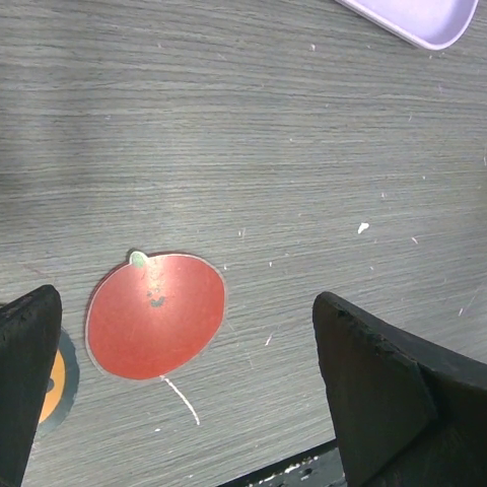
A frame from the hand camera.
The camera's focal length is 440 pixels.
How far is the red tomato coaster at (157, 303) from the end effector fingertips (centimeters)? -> About 10.3 centimetres.
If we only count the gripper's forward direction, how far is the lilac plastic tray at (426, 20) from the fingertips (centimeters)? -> About 21.0 centimetres.
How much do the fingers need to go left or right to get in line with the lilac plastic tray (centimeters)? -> 15.5 centimetres to the right.
